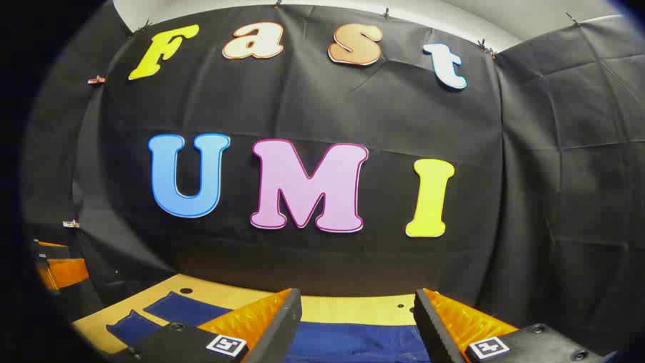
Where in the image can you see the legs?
(179, 308)

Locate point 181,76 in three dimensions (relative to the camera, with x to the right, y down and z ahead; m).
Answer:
(-0.623, -0.502, 0.748)

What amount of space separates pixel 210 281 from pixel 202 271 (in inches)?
2.28

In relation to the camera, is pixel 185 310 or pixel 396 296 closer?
pixel 185 310

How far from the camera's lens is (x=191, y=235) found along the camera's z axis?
759 mm

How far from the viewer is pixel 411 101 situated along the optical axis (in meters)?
0.743

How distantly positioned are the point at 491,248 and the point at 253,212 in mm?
983

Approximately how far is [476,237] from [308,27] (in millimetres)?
1212

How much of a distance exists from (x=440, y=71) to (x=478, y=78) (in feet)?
0.745

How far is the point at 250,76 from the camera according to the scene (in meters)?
0.753

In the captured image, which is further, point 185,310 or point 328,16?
point 328,16

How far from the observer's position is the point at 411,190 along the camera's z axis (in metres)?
0.730

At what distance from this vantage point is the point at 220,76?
76.4cm

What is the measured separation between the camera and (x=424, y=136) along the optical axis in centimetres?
73.3

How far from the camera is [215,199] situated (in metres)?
0.759

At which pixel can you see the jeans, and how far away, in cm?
[355,362], 35.6 cm

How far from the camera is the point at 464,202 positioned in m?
0.745

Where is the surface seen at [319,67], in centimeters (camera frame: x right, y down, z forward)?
(-2.4, -46.5, 73.7)
